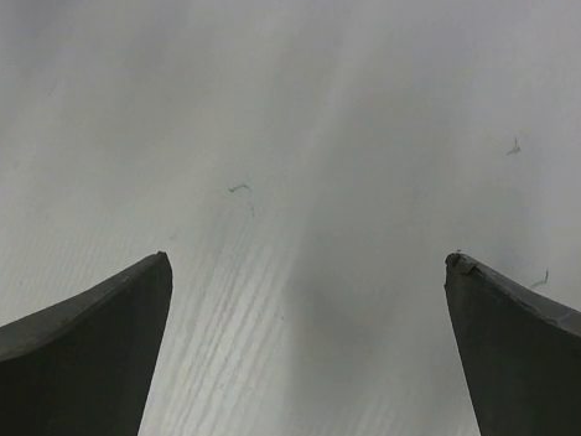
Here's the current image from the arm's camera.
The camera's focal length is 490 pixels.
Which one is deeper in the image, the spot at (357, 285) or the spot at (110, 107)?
Of the spot at (110, 107) and the spot at (357, 285), the more distant from the viewpoint is the spot at (110, 107).
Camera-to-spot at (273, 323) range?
The picture puts the spot at (273, 323) at a depth of 21.4 centimeters.
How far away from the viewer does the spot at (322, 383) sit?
The spot at (322, 383) has a depth from the camera of 20.5 centimeters.
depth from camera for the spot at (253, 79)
The spot at (253, 79) is at a depth of 23.7 centimeters.
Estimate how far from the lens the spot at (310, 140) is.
The distance from the camera to the spot at (310, 140) is 22.5 centimeters.
